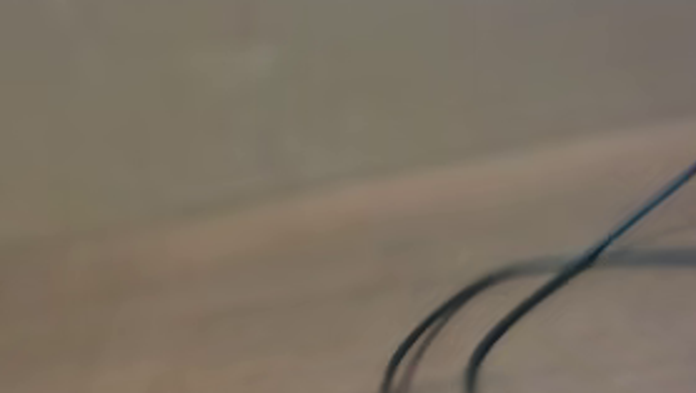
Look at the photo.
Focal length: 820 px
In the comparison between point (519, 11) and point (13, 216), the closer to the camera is point (519, 11).
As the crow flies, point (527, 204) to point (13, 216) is 441 mm.
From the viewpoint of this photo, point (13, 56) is 636 mm away.
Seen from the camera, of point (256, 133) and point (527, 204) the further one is point (256, 133).
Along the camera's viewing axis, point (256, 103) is 630 mm out.
